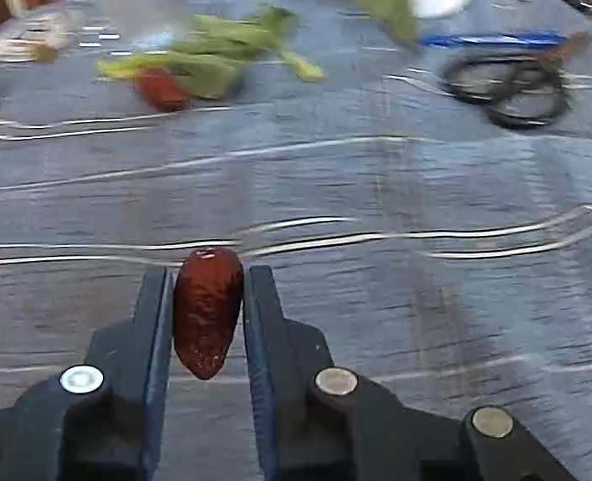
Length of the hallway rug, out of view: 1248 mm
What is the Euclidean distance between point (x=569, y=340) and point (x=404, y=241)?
Approximately 9.3 cm.
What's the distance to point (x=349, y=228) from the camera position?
25.0 cm or so.
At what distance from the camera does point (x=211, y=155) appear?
The depth is 30.7 cm.
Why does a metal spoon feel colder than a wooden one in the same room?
Metal conducts heat away from your hand faster than wood does.
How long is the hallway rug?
1248 mm
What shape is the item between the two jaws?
An elongated oval, narrower at the bottom
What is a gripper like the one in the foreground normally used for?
It is used for grasping and holding objects so they can be picked up or moved.
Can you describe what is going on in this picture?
A dark two-fingered gripper is positioned around a wrinkled, reddish-brown item above a blue-grey cloth with pale wavy lines. Blurry items lie farther back, including something green and leafy, a long blue object and a looped black object.
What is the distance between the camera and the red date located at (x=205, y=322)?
Estimated at 11.1 cm.
